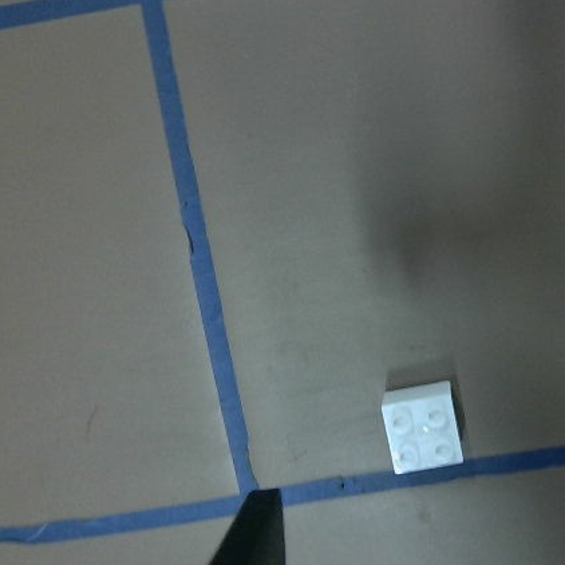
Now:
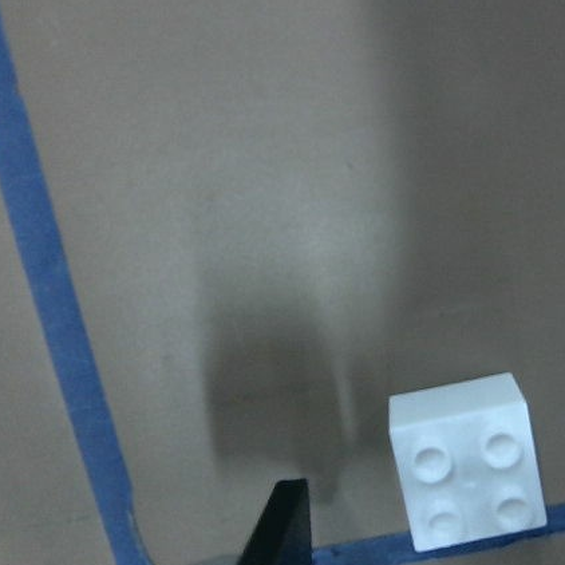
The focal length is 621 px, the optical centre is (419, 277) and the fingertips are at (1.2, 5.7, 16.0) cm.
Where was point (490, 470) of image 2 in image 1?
[431, 429]
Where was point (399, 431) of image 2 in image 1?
[386, 409]
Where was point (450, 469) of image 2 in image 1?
[411, 428]
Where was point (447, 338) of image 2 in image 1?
[415, 360]
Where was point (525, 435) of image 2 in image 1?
[449, 412]
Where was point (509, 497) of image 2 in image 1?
[441, 444]
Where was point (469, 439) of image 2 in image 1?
[420, 413]
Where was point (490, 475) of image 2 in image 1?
[432, 432]
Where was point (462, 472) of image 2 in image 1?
[417, 430]
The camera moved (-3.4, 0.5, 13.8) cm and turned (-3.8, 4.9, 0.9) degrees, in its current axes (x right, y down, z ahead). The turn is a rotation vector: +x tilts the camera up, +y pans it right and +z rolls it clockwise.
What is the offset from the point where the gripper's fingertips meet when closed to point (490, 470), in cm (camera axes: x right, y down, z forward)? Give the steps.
Match in image 1: (431, 429)
Lens distortion: small
Without the rotation = (431, 429) rotated by (3.8, -4.9, -0.9) degrees = (380, 386)
Disparity in x = 380 − 490 = -110 px
Pixels from centre = 380 − 419 = -39 px
Depth = (focal length × move right − pixels from centre × move ahead) ÷ disparity = (621 × (-3.4) − (-39) × 13.8) ÷ (-110) = (-2111.4 − (-538.2)) ÷ (-110) = -1573.2 ÷ (-110) = 14.3 cm
Right of the camera = (x − centre x) × depth ÷ focal length = (490 − 419) × 14.3 ÷ 621 = 1.6 cm
Down from the camera = (y − centre y) × depth ÷ focal length = (470 − 277) × 14.3 ÷ 621 = 4.4 cm
Offset = (right, down, depth) − fingertips = (1.6, 4.4, 14.3) − (1.2, 5.7, 16.0) = (0.4, -1.3, -1.7) cm
Would closing now pinch that exact spot? maybe
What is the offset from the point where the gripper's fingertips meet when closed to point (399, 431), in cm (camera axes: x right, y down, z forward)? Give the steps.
Match in image 1: (386, 409)
Lens distortion: small
Without the rotation = (386, 409) rotated by (3.8, -4.9, -0.9) degrees = (335, 368)
Disparity in x = 335 − 399 = -64 px
Pixels from centre = 335 − 419 = -84 px
Depth = (focal length × move right − pixels from centre × move ahead) ÷ disparity = (621 × (-3.4) − (-84) × 13.8) ÷ (-64) = (-2111.4 − (-1159.2)) ÷ (-64) = -952.2 ÷ (-64) = 14.9 cm
Right of the camera = (x − centre x) × depth ÷ focal length = (399 − 419) × 14.9 ÷ 621 = -0.5 cm
Down from the camera = (y − centre y) × depth ÷ focal length = (431 − 277) × 14.9 ÷ 621 = 3.7 cm
Offset = (right, down, depth) − fingertips = (-0.5, 3.7, 14.9) − (1.2, 5.7, 16.0) = (-1.7, -2.0, -1.1) cm
Would closing now pinch that exact spot? no
